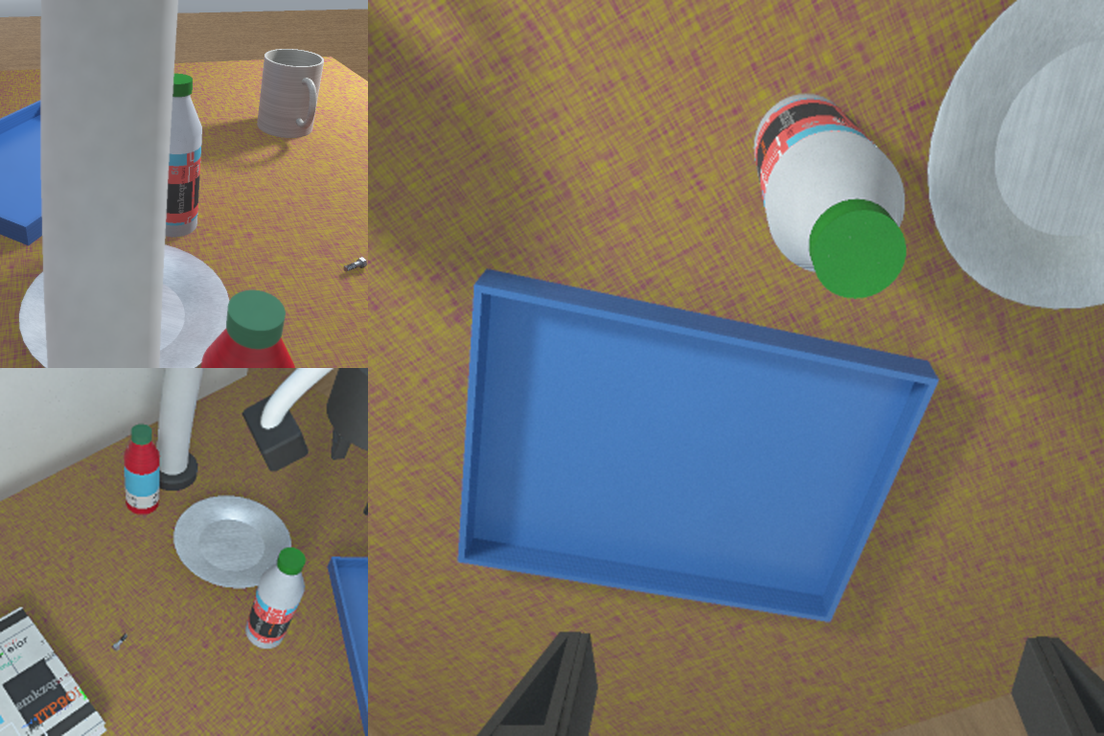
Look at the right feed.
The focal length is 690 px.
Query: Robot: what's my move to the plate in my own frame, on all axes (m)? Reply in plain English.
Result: Roughly 0.172 m to the right, 0.011 m up and 0.314 m forward.
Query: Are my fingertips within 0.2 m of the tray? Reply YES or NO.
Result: NO
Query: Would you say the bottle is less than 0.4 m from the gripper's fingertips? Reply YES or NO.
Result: YES
